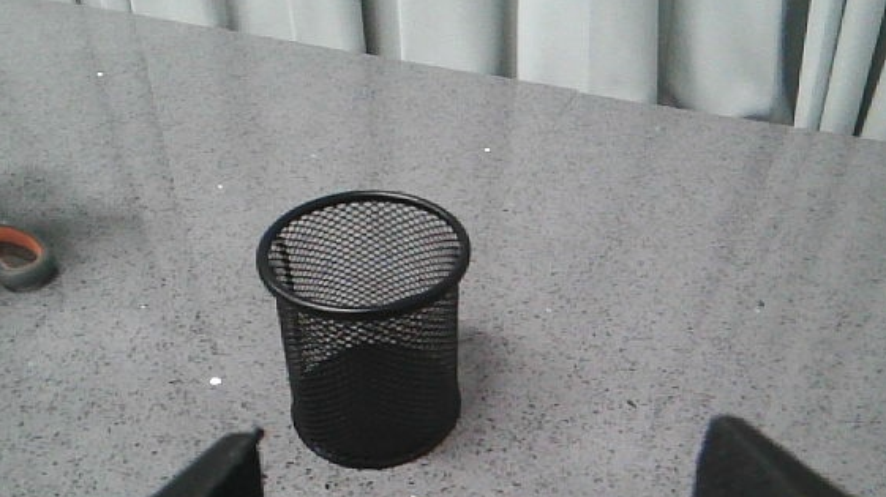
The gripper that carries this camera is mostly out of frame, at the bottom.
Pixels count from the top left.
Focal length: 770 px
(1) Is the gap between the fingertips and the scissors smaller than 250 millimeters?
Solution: nope
